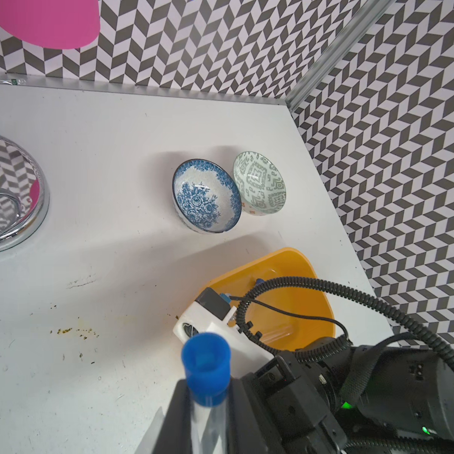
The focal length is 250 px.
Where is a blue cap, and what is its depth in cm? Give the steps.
Position in the image: (205, 363)
Edges: (184, 370), (230, 370)
Size in the image = 230 - 184 = 46 px
Real size ≈ 1.5 cm
Distance = focal length × real size / size in the image = 250 × 1.5 / 46 = 8.2 cm
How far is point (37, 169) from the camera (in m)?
0.332
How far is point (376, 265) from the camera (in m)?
0.641
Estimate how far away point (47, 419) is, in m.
0.272
